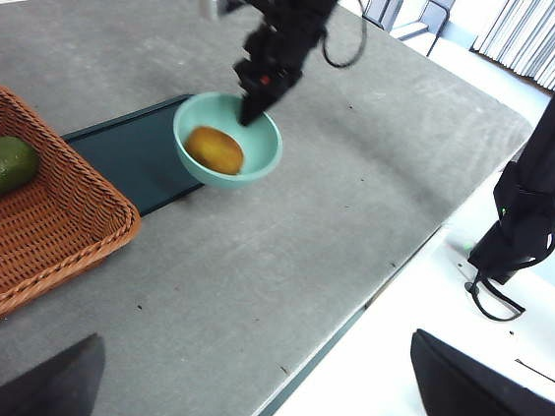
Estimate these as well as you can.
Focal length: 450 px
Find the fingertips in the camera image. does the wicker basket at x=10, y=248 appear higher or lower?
higher
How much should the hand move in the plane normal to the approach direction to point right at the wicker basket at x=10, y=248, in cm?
left: 25.2 centimeters, down: 9.9 centimeters
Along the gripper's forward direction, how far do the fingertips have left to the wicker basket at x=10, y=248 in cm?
31.5 centimeters
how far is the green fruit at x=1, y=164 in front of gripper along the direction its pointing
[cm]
35.3 centimeters
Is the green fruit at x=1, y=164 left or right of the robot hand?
left
